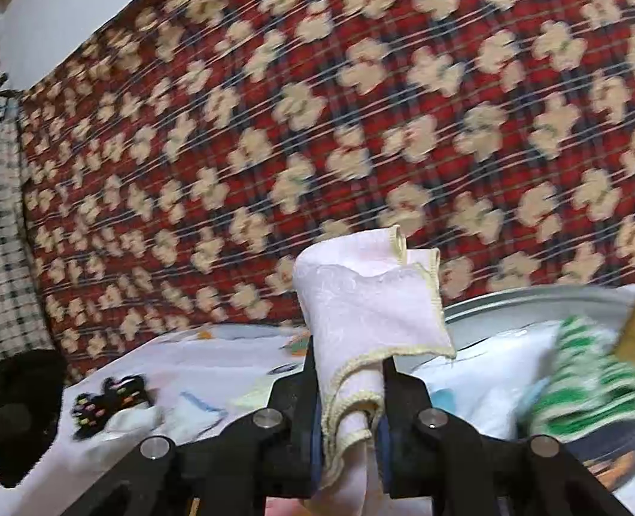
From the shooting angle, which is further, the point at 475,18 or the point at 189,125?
the point at 189,125

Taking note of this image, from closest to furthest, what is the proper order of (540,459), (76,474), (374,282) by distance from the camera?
(540,459)
(374,282)
(76,474)

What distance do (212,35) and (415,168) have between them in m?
0.429

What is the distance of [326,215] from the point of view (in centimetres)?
52.9

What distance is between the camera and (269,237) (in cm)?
57.3

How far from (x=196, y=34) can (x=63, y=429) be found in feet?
2.262

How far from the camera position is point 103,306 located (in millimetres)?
869

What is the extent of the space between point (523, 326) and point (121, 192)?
75.9 cm

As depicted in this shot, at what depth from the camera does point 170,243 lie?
0.661 m

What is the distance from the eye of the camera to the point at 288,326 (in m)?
0.625

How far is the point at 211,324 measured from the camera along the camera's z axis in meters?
0.705

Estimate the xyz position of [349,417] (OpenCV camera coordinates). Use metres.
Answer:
(0.007, 0.037, 0.079)

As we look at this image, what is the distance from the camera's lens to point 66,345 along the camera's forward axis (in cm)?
91.7

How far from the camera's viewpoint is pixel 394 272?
120 mm

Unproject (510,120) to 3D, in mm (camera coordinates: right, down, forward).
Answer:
(246, -179, 404)

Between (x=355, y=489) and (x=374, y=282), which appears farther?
(x=374, y=282)

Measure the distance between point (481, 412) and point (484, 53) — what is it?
0.415m

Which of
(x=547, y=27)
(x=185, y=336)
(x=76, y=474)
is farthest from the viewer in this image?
(x=185, y=336)

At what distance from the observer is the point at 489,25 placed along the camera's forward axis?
0.374 m

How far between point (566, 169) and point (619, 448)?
0.384m

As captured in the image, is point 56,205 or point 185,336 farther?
point 56,205

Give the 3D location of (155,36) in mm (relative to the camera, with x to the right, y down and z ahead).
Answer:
(-325, -428, 576)

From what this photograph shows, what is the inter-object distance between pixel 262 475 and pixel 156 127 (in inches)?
27.30
